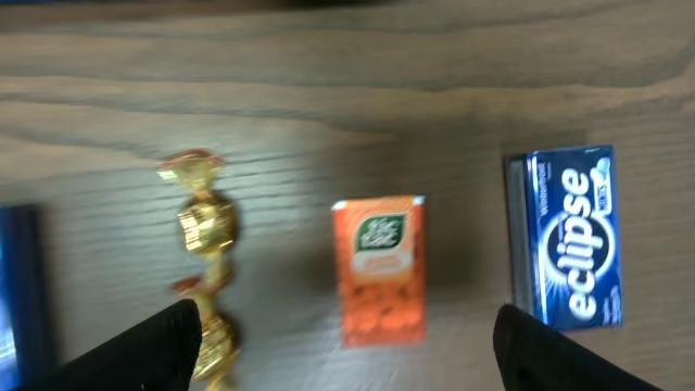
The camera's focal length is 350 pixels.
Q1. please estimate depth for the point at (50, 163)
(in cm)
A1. 15.5 centimetres from the camera.

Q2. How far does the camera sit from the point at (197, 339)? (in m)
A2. 0.101 metres or so.

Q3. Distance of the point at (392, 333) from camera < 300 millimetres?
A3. Yes

